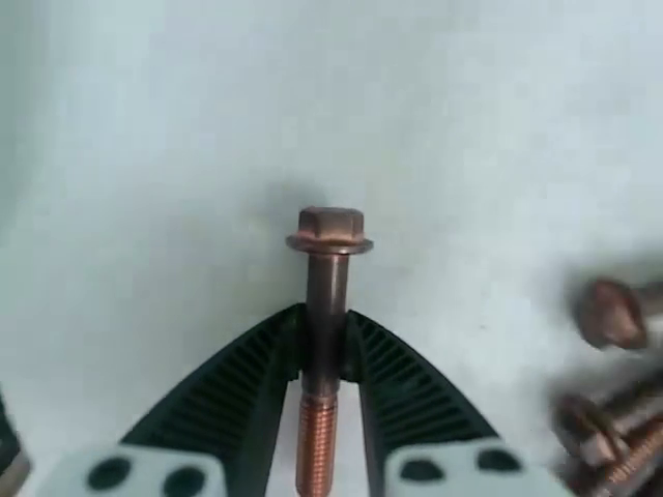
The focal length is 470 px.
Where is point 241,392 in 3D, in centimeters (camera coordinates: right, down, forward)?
(-2.0, 2.9, 9.5)

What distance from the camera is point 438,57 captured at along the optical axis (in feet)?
0.38

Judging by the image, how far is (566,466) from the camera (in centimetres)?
12.7

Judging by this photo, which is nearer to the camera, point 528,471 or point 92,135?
point 528,471

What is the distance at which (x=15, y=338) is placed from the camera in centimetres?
11.9

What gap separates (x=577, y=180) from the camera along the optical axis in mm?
123

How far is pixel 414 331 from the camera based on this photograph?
12.6 cm

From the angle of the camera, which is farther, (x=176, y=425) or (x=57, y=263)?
(x=57, y=263)

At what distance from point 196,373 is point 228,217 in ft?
0.13

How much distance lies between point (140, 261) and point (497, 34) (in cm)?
10.7

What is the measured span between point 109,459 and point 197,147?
0.238ft

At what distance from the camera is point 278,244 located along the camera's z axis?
12.0cm

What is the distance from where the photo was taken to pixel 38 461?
4.95 inches

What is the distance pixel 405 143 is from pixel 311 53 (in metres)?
0.03

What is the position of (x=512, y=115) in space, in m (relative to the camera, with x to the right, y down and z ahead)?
(0.043, -0.034, 0.119)

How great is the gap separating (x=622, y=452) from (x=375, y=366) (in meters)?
0.07

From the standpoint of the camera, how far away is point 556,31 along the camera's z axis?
118 mm

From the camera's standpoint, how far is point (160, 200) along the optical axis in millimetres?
118

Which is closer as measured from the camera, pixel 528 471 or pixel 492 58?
pixel 528 471

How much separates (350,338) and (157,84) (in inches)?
3.07

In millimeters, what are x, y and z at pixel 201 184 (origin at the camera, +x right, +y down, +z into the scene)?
(-35, -16, 118)
